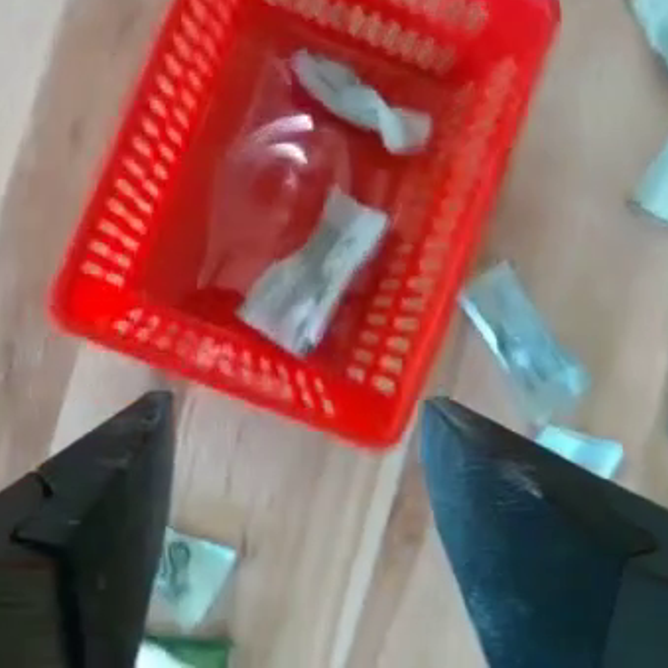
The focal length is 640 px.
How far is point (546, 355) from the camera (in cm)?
24.9
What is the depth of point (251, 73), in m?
0.247
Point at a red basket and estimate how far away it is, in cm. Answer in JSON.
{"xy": [438, 26], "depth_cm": 22.3}
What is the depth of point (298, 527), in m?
0.247
